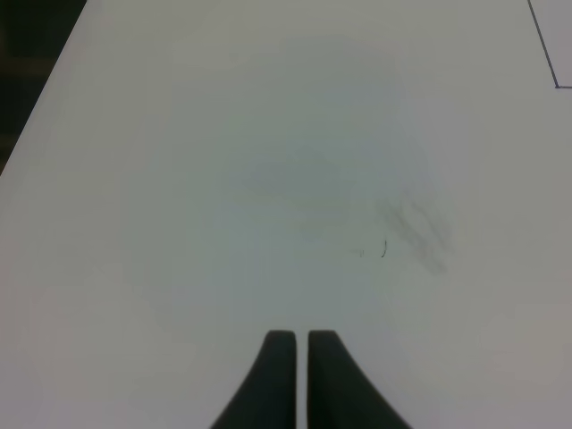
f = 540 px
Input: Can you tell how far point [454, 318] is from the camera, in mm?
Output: The depth is 354 millimetres.
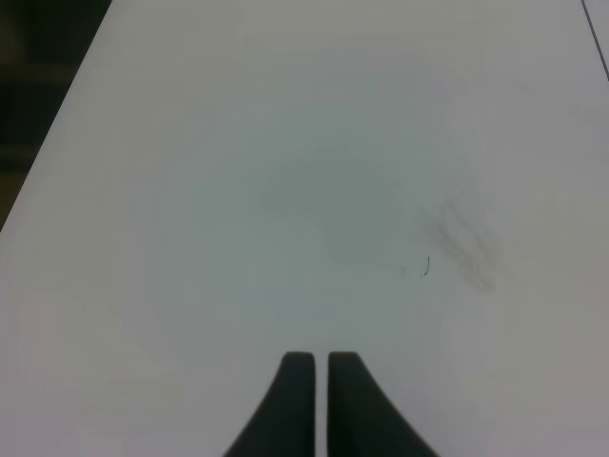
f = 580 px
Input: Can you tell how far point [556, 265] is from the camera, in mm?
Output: The depth is 363 millimetres.
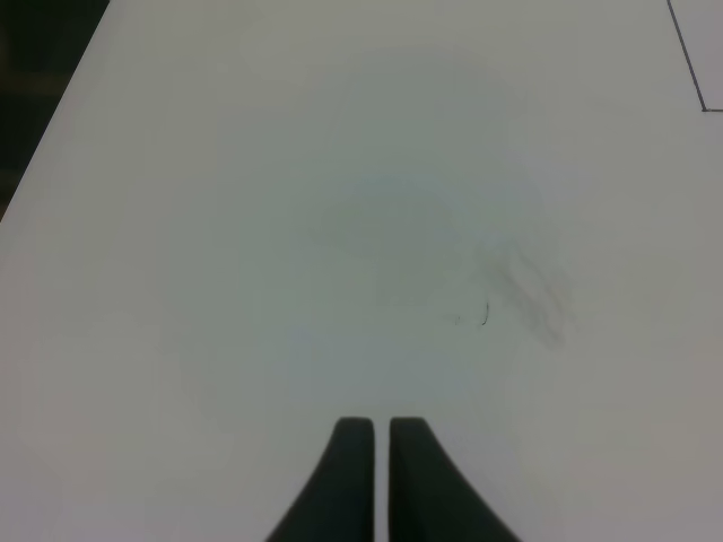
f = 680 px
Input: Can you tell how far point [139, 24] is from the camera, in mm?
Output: The depth is 521 millimetres.
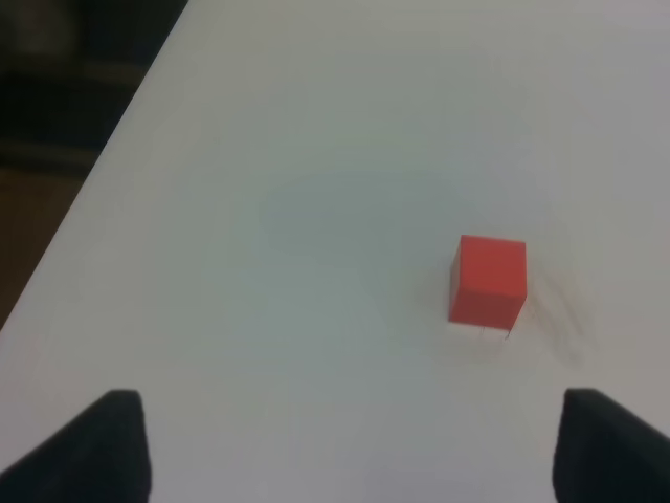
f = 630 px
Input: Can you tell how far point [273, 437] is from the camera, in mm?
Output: The depth is 342 millimetres.
